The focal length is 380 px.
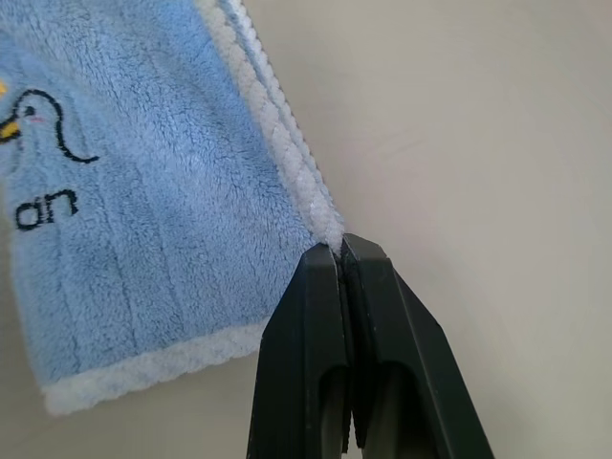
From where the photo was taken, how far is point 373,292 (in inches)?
2.70

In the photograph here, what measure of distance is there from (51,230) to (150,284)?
0.035 meters

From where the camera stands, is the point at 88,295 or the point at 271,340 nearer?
the point at 271,340

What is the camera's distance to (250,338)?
10.3cm

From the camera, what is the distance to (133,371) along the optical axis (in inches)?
3.88

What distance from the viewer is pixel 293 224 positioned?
0.108m

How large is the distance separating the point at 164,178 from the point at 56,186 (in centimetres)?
3.3

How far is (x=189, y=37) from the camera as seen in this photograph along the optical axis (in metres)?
0.121

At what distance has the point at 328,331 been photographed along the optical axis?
0.207 feet

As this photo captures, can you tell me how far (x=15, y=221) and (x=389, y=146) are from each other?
0.158 meters

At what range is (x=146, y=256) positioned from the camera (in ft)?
0.353

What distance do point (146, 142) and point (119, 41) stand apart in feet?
0.115

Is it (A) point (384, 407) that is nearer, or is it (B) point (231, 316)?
(A) point (384, 407)

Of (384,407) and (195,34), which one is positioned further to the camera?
(195,34)

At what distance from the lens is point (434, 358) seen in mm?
61

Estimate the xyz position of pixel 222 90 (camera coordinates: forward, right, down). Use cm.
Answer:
(11.6, -2.5, -4.3)

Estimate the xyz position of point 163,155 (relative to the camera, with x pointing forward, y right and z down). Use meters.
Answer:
(0.113, -0.042, -0.022)

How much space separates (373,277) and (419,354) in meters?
0.017

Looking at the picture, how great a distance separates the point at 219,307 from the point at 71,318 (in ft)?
0.131

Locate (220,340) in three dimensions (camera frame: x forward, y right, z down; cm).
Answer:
(10.2, -2.2, 3.0)

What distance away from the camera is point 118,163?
0.114 meters
